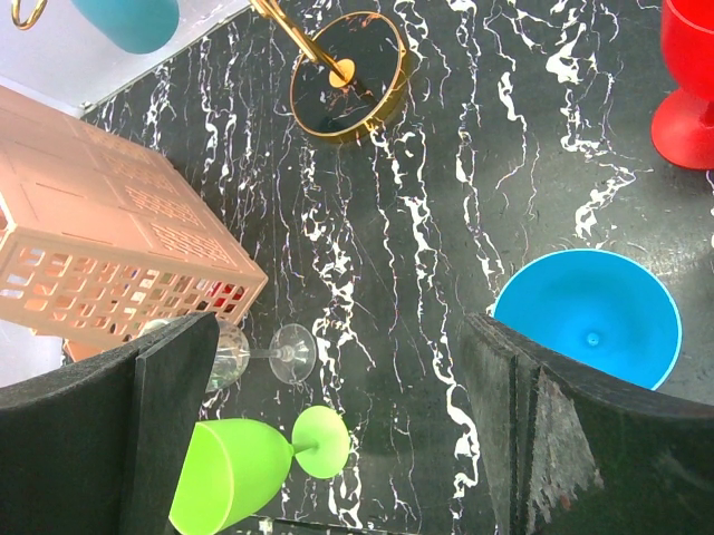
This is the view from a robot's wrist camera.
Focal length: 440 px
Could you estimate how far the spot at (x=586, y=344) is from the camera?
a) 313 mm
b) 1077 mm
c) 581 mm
a
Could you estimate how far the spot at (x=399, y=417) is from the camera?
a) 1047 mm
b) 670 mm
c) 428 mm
c
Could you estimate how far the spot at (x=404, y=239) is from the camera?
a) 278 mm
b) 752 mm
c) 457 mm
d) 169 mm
c
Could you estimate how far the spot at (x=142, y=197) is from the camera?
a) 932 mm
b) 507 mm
b
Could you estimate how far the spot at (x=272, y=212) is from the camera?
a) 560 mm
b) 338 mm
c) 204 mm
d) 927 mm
a
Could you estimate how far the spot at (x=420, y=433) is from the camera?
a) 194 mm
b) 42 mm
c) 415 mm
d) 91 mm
c
